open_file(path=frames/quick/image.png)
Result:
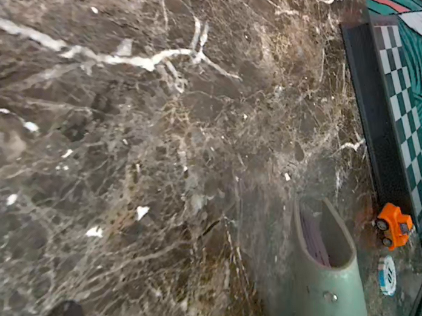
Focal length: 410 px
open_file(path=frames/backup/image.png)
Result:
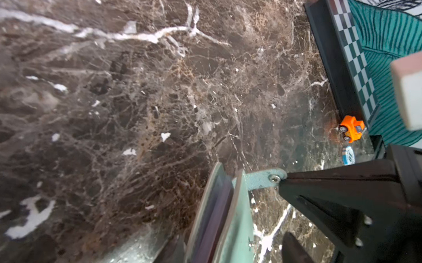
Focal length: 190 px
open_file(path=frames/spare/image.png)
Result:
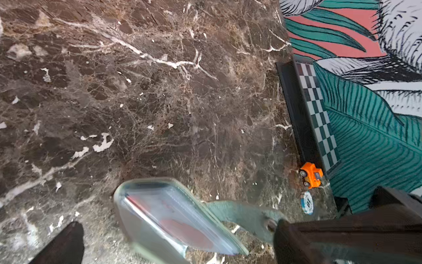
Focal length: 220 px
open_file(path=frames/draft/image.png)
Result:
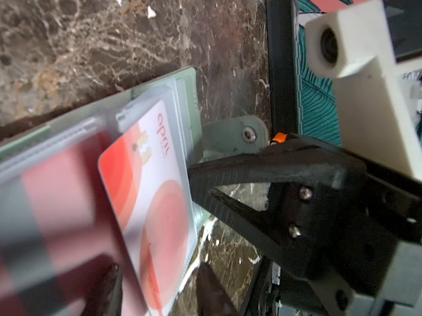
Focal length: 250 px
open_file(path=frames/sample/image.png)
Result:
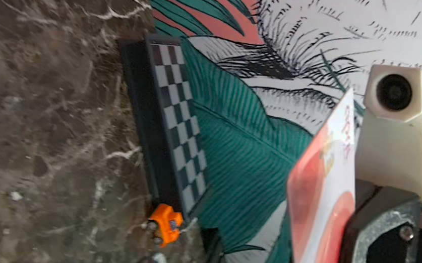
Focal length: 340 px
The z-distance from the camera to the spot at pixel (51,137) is 34.9 cm.
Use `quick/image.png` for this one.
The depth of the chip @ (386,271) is 46.5 cm.
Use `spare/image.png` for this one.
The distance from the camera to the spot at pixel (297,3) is 67.1 cm.
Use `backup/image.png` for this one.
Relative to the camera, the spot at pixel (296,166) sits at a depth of 25.3 cm.
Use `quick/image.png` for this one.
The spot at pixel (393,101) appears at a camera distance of 46.6 cm.
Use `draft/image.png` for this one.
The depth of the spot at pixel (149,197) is 11.0 cm.
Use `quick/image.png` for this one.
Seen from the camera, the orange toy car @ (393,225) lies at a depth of 46.4 cm.
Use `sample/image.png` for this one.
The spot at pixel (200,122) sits 68.8 cm from the camera.
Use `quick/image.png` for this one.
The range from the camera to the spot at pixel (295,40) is 37.5 cm.
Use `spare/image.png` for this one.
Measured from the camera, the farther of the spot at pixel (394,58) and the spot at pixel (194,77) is the spot at pixel (394,58).
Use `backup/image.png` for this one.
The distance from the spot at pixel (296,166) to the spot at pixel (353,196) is 14.1 cm.
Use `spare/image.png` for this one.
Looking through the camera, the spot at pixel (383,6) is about 56.4 cm away.
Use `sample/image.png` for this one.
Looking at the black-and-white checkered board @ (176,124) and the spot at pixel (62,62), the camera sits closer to the spot at pixel (62,62).
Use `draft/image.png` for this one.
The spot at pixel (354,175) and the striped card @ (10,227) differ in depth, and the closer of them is the striped card @ (10,227).
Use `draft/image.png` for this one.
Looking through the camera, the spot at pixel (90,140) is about 8.1 cm away.
